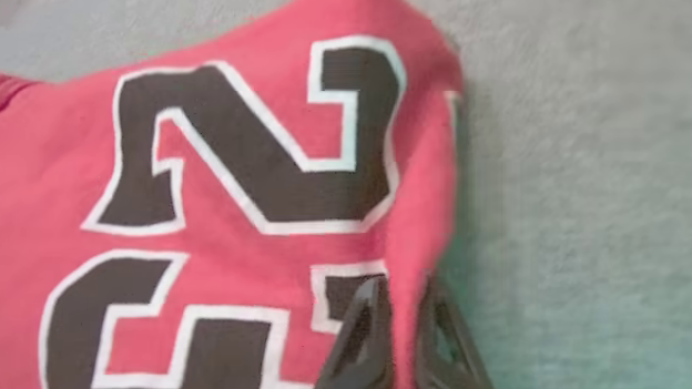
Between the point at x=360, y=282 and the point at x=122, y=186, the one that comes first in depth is the point at x=360, y=282.
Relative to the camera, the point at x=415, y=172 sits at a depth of 107 mm.
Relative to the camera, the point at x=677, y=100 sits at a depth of 113 mm.
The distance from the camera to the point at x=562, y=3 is 145 mm.
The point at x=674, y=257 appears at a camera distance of 96 mm.
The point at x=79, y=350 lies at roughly 104 mm from the camera.
